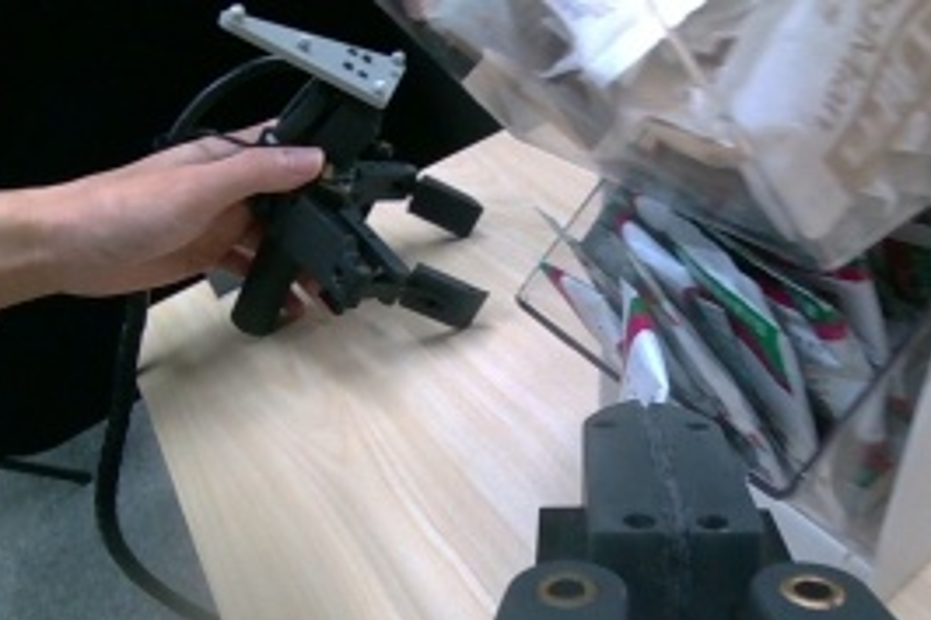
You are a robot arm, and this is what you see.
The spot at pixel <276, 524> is 0.0 cm above the table.
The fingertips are 14.1 cm off the table.
